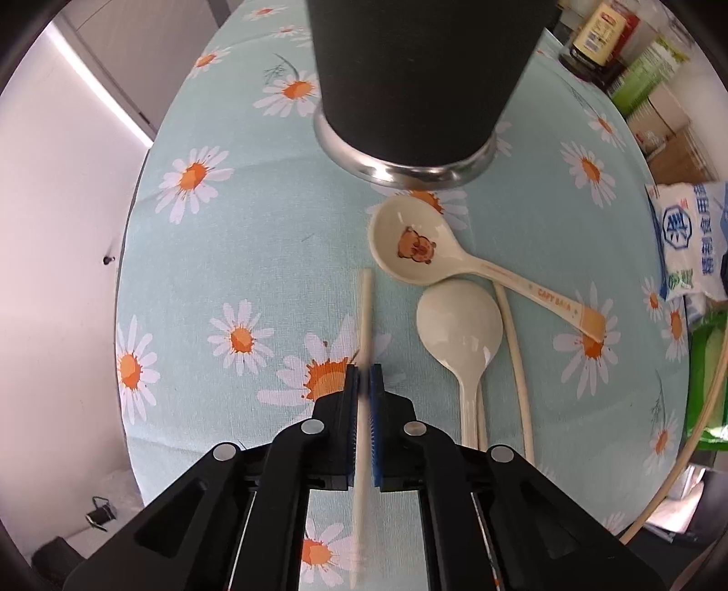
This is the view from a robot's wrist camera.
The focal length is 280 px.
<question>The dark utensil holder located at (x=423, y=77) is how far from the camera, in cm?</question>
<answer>7.7 centimetres</answer>
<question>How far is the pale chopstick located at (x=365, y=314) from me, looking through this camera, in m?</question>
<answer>0.133 metres</answer>
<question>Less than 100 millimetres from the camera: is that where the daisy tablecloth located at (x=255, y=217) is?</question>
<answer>no</answer>
